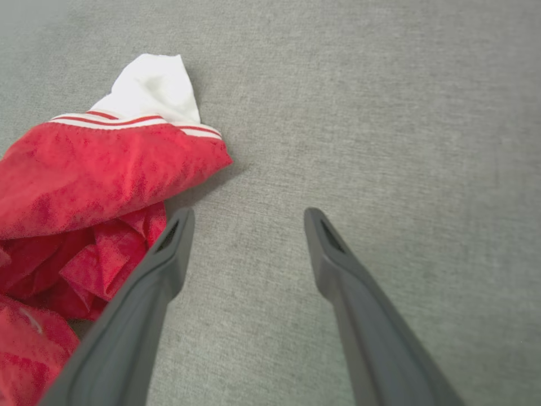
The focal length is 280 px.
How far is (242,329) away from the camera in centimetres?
15.2

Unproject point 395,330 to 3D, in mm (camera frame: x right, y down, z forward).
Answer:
(29, 30, 67)

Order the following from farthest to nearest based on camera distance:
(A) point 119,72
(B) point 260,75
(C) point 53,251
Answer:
(A) point 119,72 → (B) point 260,75 → (C) point 53,251

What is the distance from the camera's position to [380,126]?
0.567ft

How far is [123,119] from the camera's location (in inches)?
6.51

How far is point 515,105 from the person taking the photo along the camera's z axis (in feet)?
0.542

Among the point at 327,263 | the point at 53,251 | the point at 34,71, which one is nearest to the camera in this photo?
the point at 327,263

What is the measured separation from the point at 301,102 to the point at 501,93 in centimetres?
11.8

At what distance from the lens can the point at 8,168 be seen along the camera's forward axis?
12.4cm

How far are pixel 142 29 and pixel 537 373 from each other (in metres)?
0.365

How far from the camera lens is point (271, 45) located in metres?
0.210

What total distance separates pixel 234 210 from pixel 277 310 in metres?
0.064

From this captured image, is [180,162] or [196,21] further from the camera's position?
[196,21]

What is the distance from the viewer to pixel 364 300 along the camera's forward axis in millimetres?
74

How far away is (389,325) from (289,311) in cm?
9.0

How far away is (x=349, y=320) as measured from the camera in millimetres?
73

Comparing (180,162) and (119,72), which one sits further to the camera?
(119,72)

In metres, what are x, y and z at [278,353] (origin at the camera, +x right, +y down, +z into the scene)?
(0.004, 0.080, 0.146)

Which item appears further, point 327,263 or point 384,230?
point 384,230

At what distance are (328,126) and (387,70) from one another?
5.7 cm

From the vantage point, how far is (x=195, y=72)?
214 millimetres

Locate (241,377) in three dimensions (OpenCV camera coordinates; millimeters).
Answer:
(-16, 94, 147)

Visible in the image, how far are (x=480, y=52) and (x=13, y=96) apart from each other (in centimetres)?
40.5
